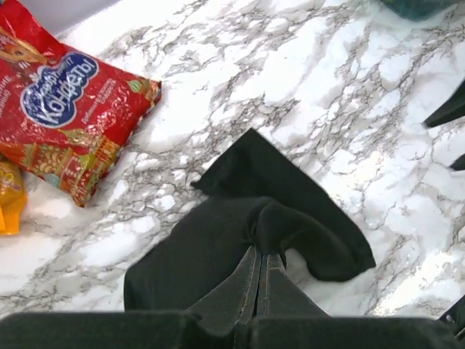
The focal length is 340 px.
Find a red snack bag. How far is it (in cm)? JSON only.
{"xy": [71, 108], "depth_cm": 44.9}
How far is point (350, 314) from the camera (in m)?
0.46
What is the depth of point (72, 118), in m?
0.45
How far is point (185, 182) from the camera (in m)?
0.49
